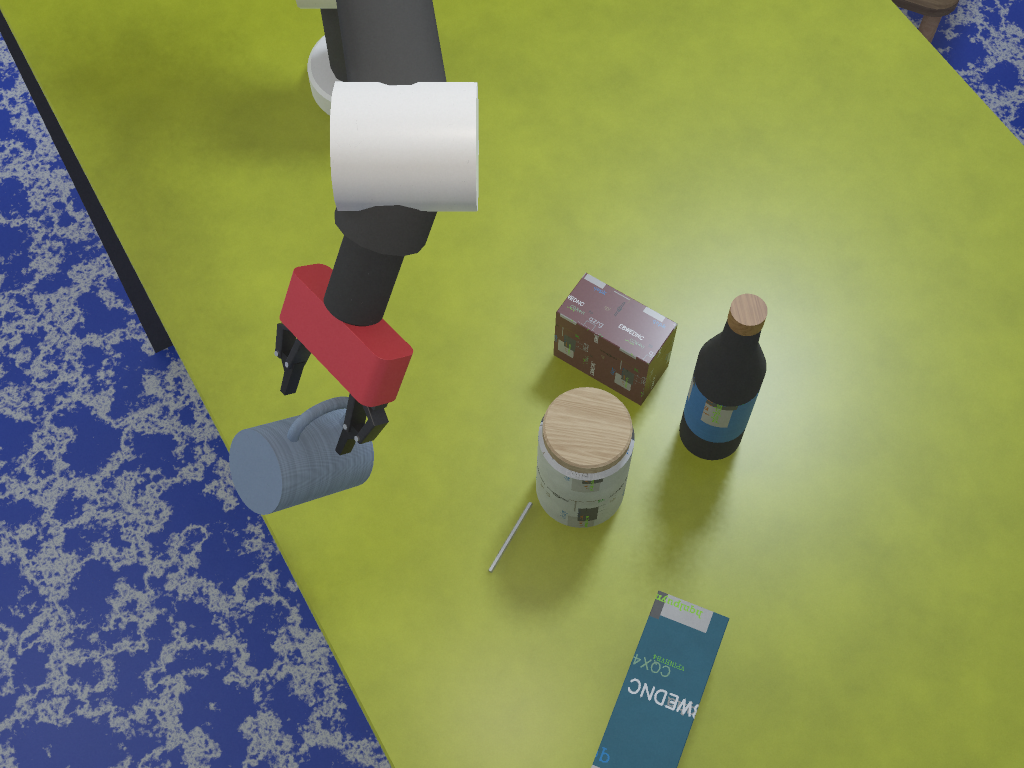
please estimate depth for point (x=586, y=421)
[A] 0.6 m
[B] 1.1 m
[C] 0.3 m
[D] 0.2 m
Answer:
[B] 1.1 m
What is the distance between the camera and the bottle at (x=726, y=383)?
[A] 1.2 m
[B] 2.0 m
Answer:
[A] 1.2 m
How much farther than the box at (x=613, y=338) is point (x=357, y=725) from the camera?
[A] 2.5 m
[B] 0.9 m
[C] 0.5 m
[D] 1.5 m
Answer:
[B] 0.9 m
